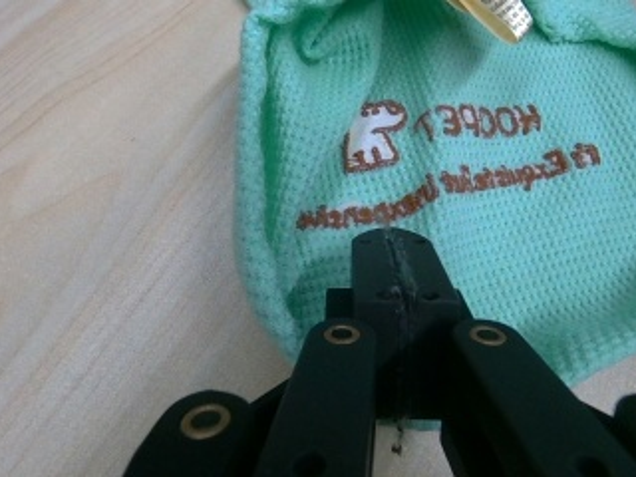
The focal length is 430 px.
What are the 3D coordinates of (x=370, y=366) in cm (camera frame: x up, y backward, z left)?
(-1.8, -6.2, -0.8)

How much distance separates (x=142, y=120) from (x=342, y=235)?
0.071m

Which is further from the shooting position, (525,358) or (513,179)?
(513,179)

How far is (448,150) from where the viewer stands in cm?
11.5

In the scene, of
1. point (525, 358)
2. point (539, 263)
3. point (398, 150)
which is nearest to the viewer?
point (525, 358)

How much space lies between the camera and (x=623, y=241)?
118 millimetres

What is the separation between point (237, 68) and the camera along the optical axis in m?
0.134

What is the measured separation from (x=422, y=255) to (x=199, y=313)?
0.059 meters

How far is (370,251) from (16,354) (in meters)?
0.089

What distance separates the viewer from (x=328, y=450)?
0.048m

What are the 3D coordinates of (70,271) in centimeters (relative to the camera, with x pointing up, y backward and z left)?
(-0.8, -11.5, 6.3)

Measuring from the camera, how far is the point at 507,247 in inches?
3.89

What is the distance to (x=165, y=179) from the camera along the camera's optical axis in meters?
0.122

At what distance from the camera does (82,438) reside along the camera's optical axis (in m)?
0.103

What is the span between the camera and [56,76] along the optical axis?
0.132 m

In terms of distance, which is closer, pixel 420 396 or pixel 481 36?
pixel 420 396
